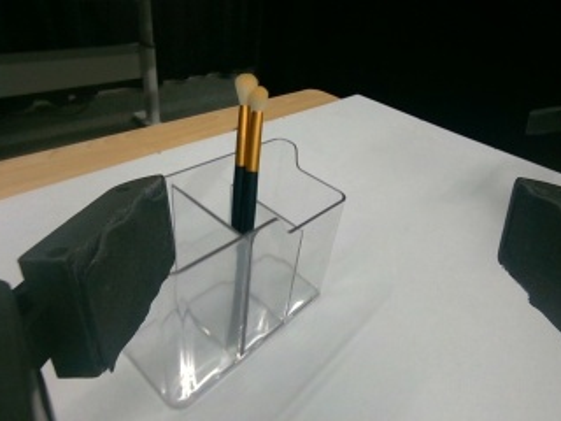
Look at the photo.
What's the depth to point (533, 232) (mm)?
81 mm.
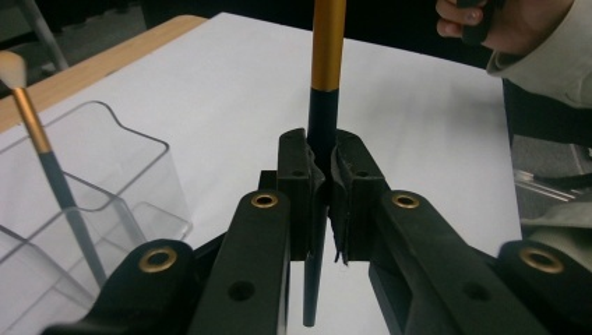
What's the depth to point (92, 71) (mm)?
440 mm.
